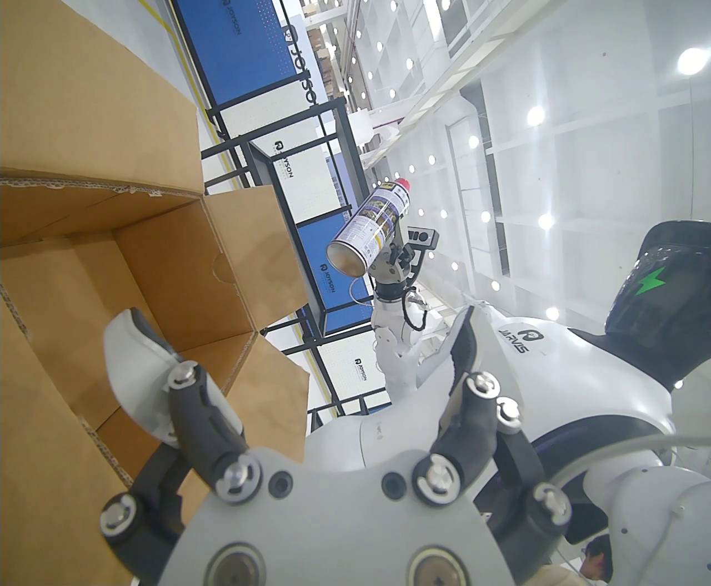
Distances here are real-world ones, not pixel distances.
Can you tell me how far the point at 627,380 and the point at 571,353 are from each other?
0.072 metres

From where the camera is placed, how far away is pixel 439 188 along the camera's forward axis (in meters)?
6.180

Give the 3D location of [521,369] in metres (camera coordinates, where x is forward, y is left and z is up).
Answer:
(0.366, -0.256, -0.101)

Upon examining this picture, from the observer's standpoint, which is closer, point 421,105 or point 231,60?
point 231,60

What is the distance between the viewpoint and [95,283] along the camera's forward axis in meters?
0.337

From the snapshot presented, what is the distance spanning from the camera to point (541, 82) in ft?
12.331

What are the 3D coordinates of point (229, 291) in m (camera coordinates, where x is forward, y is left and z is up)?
(0.428, 0.179, 0.009)

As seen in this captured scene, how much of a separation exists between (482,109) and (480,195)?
5.156 feet

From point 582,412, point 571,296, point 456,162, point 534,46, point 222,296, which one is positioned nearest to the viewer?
point 582,412

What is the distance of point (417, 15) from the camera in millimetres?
4491

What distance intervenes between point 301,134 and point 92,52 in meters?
3.026

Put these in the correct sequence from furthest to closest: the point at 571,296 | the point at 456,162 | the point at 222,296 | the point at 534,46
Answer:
the point at 456,162 → the point at 571,296 → the point at 534,46 → the point at 222,296

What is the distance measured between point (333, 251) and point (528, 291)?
6118mm

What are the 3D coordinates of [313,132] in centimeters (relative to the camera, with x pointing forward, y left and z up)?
(278.4, 27.9, 175.2)

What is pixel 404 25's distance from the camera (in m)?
4.764

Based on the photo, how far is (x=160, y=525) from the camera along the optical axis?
0.225 ft

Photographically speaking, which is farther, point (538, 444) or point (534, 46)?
point (534, 46)

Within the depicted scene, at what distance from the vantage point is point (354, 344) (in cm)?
337.8

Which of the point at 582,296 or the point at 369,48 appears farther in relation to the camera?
the point at 369,48

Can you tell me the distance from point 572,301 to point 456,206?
9.597ft

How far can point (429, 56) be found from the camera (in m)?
4.716

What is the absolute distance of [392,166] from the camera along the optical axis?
7.202 m

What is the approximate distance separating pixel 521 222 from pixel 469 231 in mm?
1196
